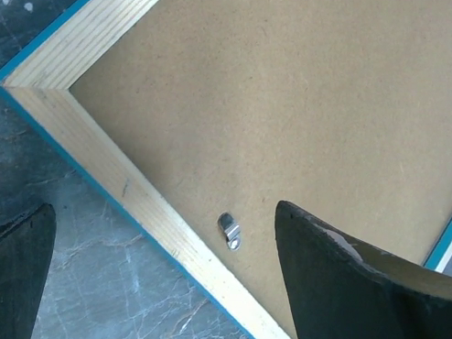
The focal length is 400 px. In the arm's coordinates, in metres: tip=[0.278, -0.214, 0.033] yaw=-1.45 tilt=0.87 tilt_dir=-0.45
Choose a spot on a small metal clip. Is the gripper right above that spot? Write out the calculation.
Small metal clip: at (230, 226)
Spot straight below the gripper: (139, 202)
Error right in the image ≈ 0.049 m
Error up in the image ≈ -0.021 m
Image right, in the arm's axes = (cos(yaw), sin(yaw)) = (cos(-1.45), sin(-1.45)) = (0.121, -0.993)
Image up, in the arm's axes = (-sin(yaw), cos(yaw)) = (0.993, 0.121)
Move = error right × image right + error up × image up = 0.049 × (0.121, -0.993) + (-0.021) × (0.993, 0.121) = (-0.015, -0.051) m
Target = tip + move = (0.278, -0.214) + (-0.015, -0.051) = (0.263, -0.265) m
Distance to move = √((-0.015)² + (-0.051)²) = 0.053 m
Lined up (within 0.02 m)? 0.053 ≥ 0.02, so no
